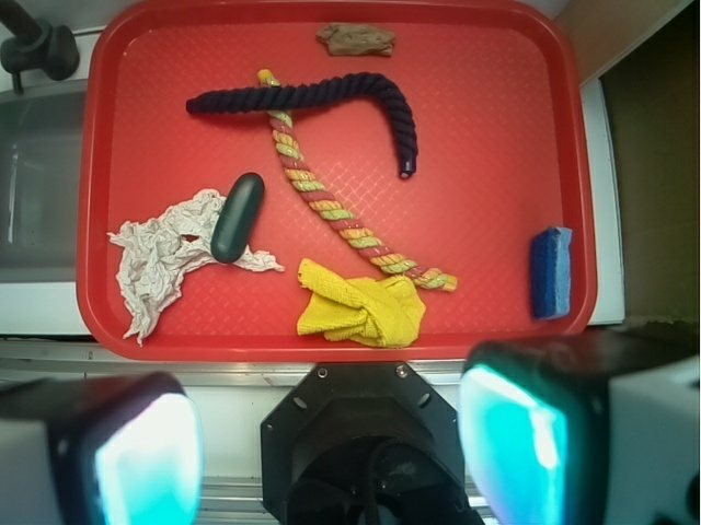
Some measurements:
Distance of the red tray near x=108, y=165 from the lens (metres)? It's 0.281 m away.
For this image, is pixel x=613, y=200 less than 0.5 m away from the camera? yes
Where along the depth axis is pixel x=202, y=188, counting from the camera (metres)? The depth is 0.281 m.
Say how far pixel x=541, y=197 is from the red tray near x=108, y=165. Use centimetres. The distance is about 35.1 cm.
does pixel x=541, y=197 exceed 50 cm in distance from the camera no
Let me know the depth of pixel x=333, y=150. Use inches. It's 11.2 in away.
